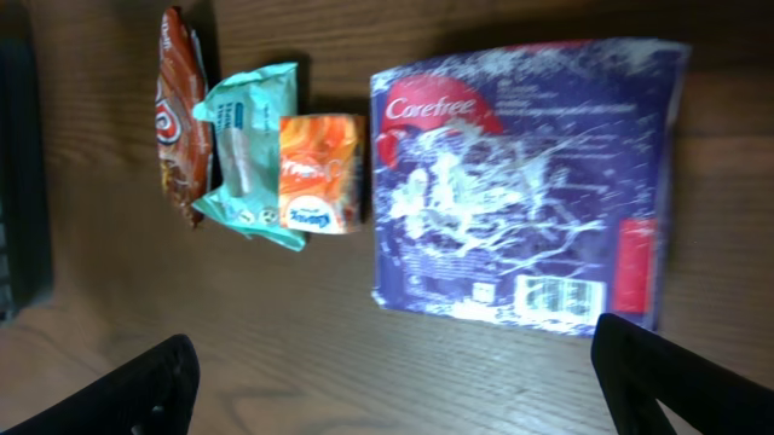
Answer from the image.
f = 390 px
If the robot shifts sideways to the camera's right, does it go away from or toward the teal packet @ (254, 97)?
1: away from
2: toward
1
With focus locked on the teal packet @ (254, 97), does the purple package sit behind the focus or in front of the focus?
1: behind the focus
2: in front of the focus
2
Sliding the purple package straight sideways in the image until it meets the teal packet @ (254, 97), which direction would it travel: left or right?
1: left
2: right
1
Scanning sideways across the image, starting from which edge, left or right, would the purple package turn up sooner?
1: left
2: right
2
